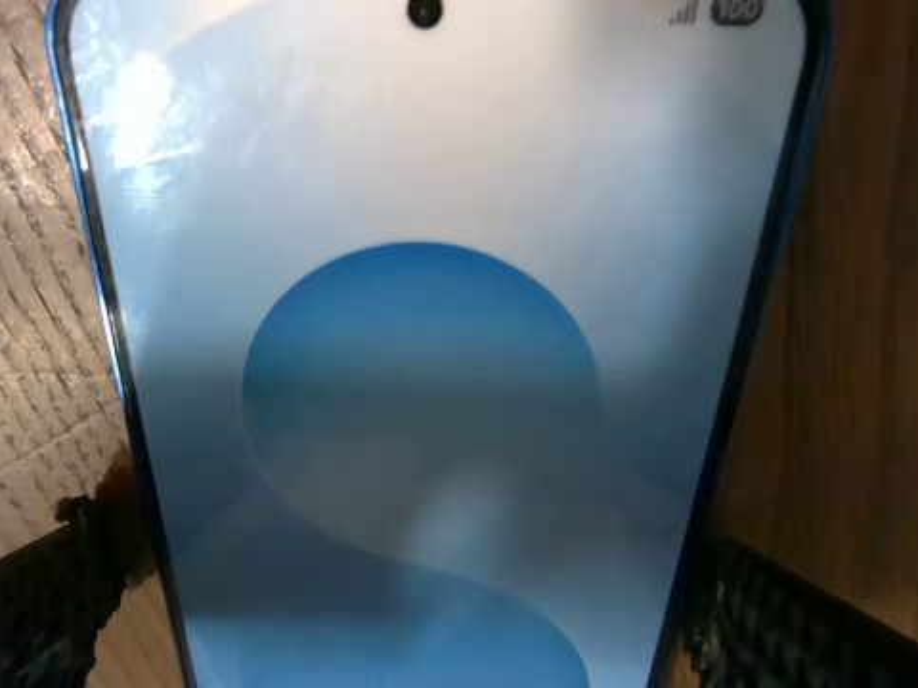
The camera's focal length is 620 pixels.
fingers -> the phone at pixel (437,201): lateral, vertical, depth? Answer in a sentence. The move is 0 centimetres right, 6 centimetres up and 1 centimetre back.
